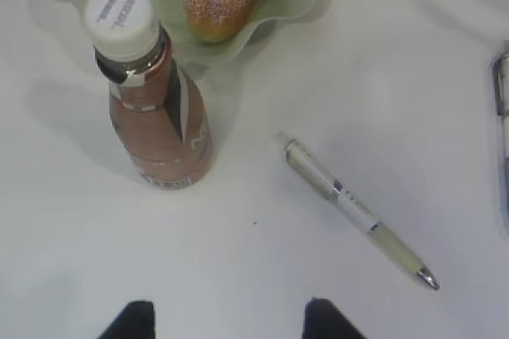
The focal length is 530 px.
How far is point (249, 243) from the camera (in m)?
0.36
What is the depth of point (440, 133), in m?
0.38
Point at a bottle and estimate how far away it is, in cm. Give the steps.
Pixel: (156, 102)
Edges: (109, 105), (181, 69)
Size in the image = √((181 - 109)² + (105 - 69)²) = 80 px
Actual size ≈ 4.5 cm
Distance from the camera = focal length · actual size / size in the image = 530 · 4.5 / 80 = 29.8 cm
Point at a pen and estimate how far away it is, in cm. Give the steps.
Pixel: (298, 157)
Edges: (277, 137), (437, 290)
Size in the image = √((437 - 277)² + (290 - 137)²) = 221 px
Actual size ≈ 14.9 cm
Distance from the camera = focal length · actual size / size in the image = 530 · 14.9 / 221 = 35.7 cm
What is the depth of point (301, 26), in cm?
41.7
